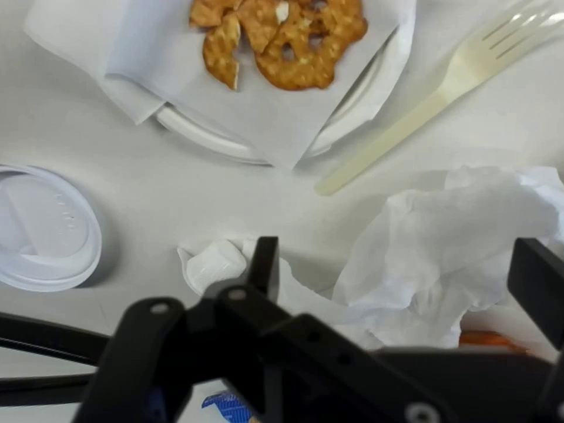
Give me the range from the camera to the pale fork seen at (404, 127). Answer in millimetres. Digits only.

231

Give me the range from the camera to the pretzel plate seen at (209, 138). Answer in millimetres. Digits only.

240

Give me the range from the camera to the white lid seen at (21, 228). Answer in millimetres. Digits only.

298

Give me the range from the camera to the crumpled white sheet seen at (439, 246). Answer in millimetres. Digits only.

217

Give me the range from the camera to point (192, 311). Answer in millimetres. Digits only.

118

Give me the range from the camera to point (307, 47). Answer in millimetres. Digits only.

206

